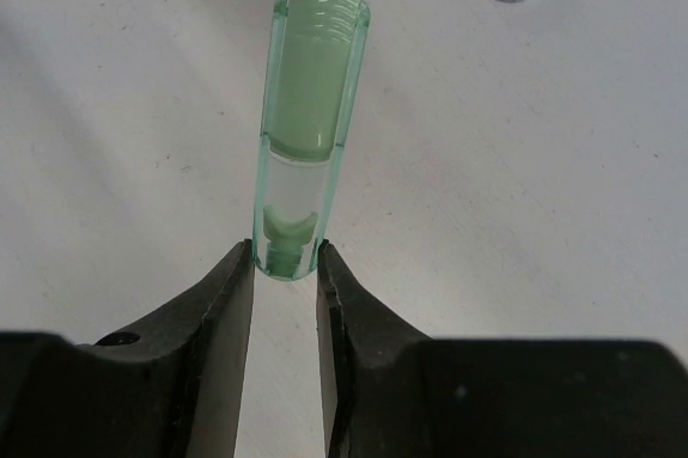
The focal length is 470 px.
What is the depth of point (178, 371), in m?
0.062
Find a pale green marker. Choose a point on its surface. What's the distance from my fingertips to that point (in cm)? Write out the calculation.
Where the fingertips would meet: pixel (285, 255), depth ≈ 14.9 cm
Pale green marker: pixel (320, 17), depth ≈ 12.9 cm
Ahead = object depth - fingertip depth = 12.9 - 14.9 = -2.0 cm
Right of the fingertips ≈ 1.0 cm
Down from the fingertips ≈ -6.8 cm
Straight-line distance = √(ahead² + right² + down²) = √((-2.0)² + 1.0² + (-6.8)²) = 7.2 cm
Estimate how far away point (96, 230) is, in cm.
29.5
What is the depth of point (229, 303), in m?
0.098
